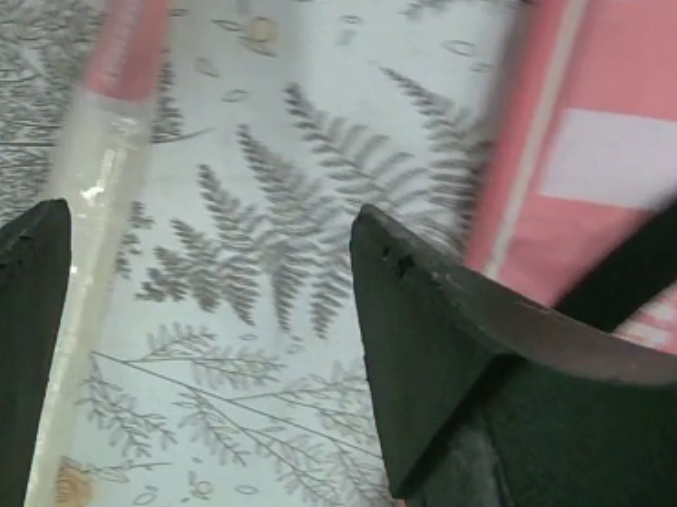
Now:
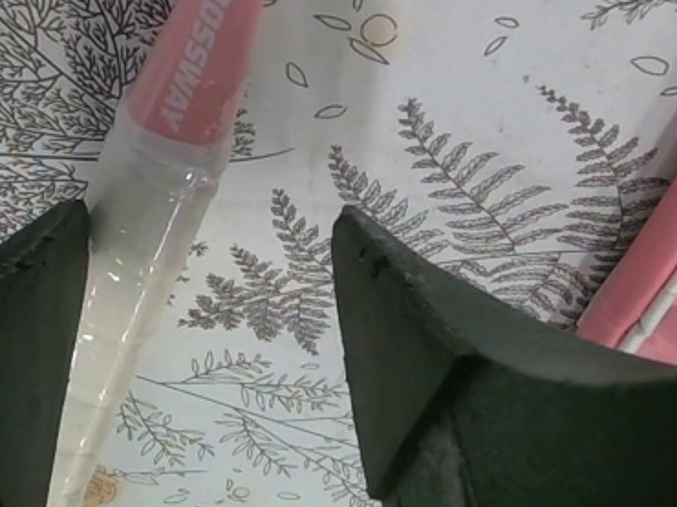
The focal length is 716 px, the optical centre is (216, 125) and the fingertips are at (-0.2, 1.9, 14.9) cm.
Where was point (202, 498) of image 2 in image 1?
[168, 497]
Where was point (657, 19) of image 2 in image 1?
[455, 12]
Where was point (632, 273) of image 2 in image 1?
[486, 224]
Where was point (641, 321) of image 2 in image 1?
[493, 254]
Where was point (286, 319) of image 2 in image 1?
[223, 289]
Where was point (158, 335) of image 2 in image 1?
[117, 310]
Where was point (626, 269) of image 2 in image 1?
[483, 222]
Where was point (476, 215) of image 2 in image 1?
[360, 181]
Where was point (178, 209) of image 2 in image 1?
[116, 169]
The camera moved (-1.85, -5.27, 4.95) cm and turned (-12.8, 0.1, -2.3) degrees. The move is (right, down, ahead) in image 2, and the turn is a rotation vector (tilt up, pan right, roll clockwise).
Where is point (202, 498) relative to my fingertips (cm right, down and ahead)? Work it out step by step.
Same point in image 1: (168, 497)
Lens distortion: small
Without the rotation = (168, 497) rotated by (12.8, -0.1, 2.3) degrees = (160, 310)
Parallax in y = 310 - 498 = -188 px
Pixels from centre = 310 - 125 = 185 px
Depth = (focal length * move down - pixels from centre * move ahead) / parallax = (716 * (-5.27) - 185 * 4.95) / (-188) = (-3773.32 - 915.75) / (-188) = -4689.07 / (-188) = 24.9 cm
Right of the camera = (x - centre x) * depth / focal length = (202 - 216) * 24.9 / 716 = -0.5 cm
Down from the camera = (y - centre y) * depth / focal length = (498 - 125) * 24.9 / 716 = 13.0 cm
Offset = (right, down, depth) - fingertips = (-0.5, 13.0, 24.9) - (-0.2, 1.9, 14.9) = (-0.3, 11.1, 10.0) cm
Between the fingers? no
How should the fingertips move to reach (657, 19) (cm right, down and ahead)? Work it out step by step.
Same point in image 1: (455, 12)
Lens distortion: small
Without the rotation = (455, 12) rotated by (12.8, -0.1, 2.3) degrees = (476, -150)
Parallax in x = 476 - 657 = -181 px
Pixels from centre = 476 - 216 = 260 px
Depth = (focal length * move right - pixels from centre * move ahead) / parallax = (716 * (-1.85) - 260 * 4.95) / (-181) = (-1324.6 - 1287) / (-181) = -2611.6 / (-181) = 14.4 cm
Right of the camera = (x - centre x) * depth / focal length = (657 - 216) * 14.4 / 716 = 8.9 cm
Down from the camera = (y - centre y) * depth / focal length = (19 - 125) * 14.4 / 716 = -2.1 cm
Offset = (right, down, depth) - fingertips = (8.9, -2.1, 14.4) - (-0.2, 1.9, 14.9) = (9.1, -4.0, -0.5) cm
Between the fingers? no
